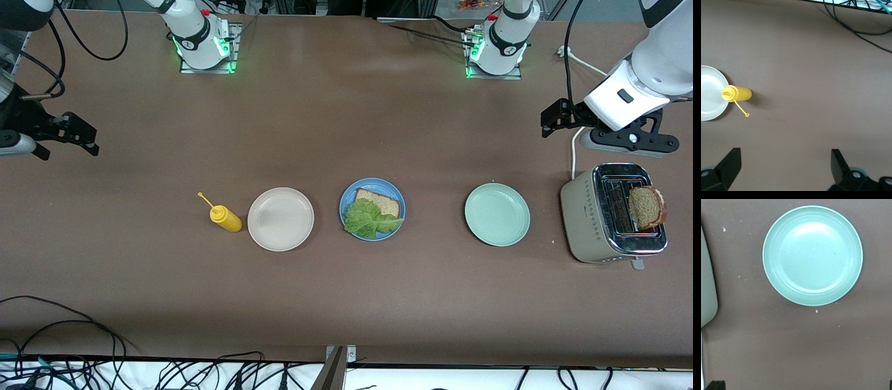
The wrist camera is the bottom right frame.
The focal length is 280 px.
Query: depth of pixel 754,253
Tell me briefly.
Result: Depth: 57.8 cm.
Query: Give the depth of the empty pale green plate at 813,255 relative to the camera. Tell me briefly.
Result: About 55.8 cm.
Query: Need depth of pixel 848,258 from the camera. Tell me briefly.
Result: The depth is 54.6 cm.
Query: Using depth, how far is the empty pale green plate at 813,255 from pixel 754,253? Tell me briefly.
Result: My estimate is 12.2 cm.
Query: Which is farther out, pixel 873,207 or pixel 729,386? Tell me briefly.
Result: Farther: pixel 729,386
